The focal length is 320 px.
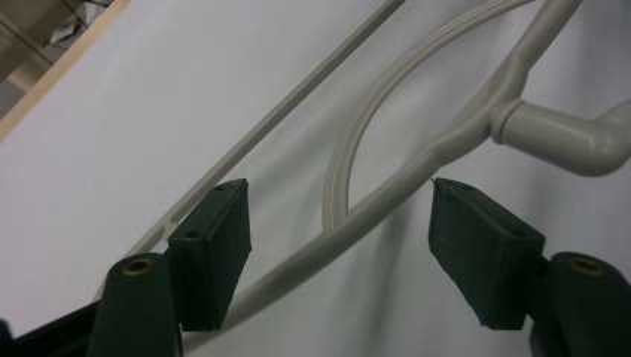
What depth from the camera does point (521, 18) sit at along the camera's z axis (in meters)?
0.199

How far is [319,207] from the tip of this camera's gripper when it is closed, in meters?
0.061

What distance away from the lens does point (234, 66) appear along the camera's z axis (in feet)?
0.849

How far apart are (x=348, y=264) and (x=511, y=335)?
0.068 metres

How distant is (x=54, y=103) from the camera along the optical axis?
0.315 meters

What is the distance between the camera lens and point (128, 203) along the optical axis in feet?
0.709

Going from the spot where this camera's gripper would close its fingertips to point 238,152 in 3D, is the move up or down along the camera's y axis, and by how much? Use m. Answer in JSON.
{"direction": "up", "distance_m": 0.024}

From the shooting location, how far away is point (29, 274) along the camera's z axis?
0.210 meters

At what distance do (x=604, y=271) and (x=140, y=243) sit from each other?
0.208 m

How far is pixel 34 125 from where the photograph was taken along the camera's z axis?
305 millimetres

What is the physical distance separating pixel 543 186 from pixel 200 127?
211mm

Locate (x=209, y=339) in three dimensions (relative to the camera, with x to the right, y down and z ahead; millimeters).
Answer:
(-50, 76, 151)

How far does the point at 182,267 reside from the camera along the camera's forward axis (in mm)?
69

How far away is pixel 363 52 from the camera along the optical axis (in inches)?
8.83

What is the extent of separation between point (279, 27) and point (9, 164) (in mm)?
266

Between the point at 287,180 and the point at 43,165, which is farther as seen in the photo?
the point at 43,165

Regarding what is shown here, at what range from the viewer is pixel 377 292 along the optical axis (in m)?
0.144

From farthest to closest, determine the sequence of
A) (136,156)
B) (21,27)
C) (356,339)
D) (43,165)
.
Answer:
(21,27), (43,165), (136,156), (356,339)

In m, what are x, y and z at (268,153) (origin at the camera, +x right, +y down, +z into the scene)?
(-0.029, -0.015, 0.202)

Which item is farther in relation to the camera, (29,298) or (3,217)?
(3,217)

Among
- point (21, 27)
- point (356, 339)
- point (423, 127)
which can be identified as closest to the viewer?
point (356, 339)

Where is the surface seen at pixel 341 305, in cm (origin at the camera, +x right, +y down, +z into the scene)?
(1.2, 5.7, 14.5)

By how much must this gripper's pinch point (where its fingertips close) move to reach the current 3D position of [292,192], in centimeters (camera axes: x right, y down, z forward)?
(-2.3, 0.0, 6.9)

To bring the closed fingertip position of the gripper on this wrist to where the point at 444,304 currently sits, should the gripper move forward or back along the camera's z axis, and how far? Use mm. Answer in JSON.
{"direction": "forward", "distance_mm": 21}

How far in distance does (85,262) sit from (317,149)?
0.531 feet

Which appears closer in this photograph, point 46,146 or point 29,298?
point 29,298

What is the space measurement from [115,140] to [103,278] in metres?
0.115
